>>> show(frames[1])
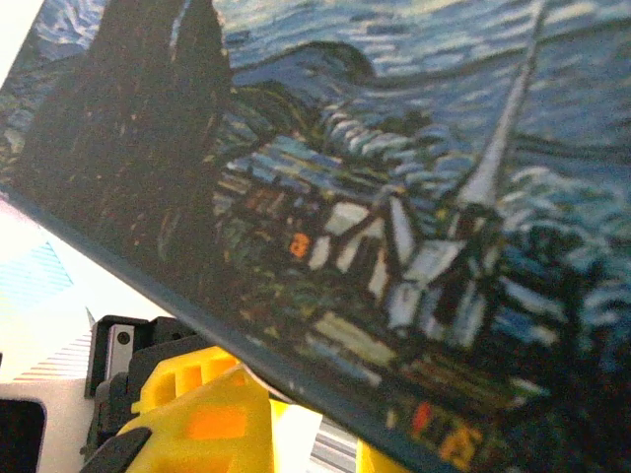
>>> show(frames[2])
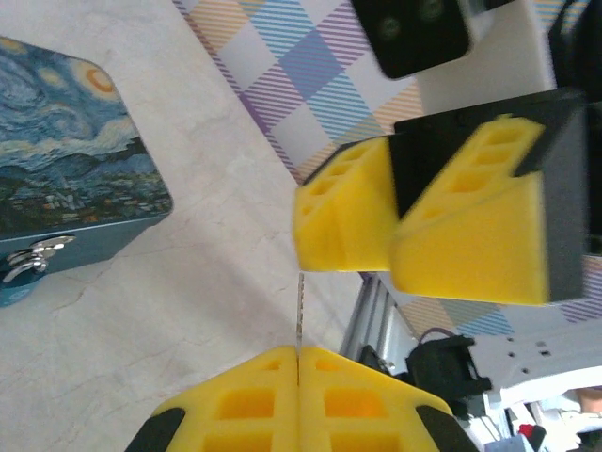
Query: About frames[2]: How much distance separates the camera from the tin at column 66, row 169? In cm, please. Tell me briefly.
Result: Estimated at 20.5 centimeters.
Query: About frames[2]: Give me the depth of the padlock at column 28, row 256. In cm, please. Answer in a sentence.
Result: The depth is 19.0 centimeters.
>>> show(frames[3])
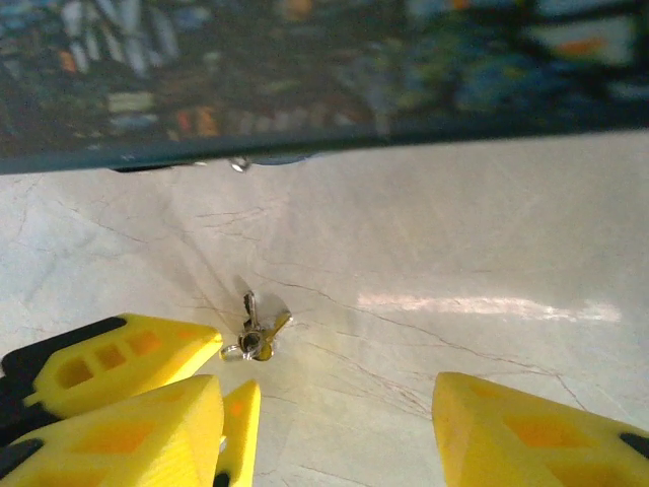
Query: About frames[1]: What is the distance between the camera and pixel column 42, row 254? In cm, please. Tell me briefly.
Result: 64.4 centimeters from the camera.
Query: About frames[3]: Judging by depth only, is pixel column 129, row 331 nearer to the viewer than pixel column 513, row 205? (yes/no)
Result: no
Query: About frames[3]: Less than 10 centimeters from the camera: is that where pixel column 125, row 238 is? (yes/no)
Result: no
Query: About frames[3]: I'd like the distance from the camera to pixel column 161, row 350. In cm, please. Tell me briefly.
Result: Roughly 14.9 centimeters.
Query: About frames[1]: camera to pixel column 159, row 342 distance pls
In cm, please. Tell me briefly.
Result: 18.8 centimeters, roughly.
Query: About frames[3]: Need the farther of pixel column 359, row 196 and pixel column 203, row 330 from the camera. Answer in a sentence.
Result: That's pixel column 203, row 330.
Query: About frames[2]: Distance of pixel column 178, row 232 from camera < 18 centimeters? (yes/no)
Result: no
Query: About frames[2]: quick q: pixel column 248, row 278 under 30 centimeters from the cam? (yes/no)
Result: no
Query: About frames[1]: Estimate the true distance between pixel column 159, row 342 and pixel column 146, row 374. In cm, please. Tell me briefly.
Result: Looks like 4.4 centimeters.
